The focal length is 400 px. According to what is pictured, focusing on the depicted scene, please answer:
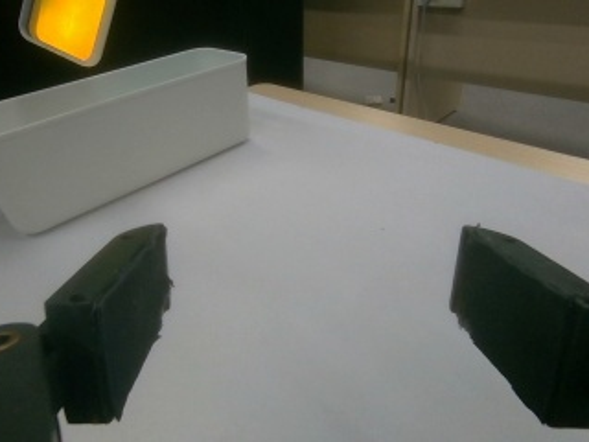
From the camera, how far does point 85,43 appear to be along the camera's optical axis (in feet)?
1.014

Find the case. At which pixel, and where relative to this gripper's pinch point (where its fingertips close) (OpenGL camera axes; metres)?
(67,28), offset (-0.187, 0.162, -0.199)

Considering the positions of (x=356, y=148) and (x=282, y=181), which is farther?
(x=356, y=148)

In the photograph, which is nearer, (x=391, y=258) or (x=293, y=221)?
(x=391, y=258)

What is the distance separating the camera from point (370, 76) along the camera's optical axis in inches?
75.46

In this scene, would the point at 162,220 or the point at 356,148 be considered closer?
the point at 162,220

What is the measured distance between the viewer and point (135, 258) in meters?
0.078

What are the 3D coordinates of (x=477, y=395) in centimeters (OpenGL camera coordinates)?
(9.3, -8.9, -20.8)

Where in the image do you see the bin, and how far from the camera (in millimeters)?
(105, 129), 337 millimeters

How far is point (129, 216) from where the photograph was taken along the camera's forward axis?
35.3cm

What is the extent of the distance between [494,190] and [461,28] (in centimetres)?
143.5

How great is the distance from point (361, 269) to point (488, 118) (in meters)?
2.162

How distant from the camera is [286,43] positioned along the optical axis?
119.0 cm

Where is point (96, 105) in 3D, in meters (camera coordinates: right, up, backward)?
(-0.165, 0.096, -0.324)

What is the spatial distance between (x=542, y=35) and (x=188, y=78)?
1460mm

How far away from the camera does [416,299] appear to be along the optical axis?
0.262 metres

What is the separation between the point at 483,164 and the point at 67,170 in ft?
1.255

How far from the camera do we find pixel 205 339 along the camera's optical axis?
24.3 centimetres

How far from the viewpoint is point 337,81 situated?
2059 mm
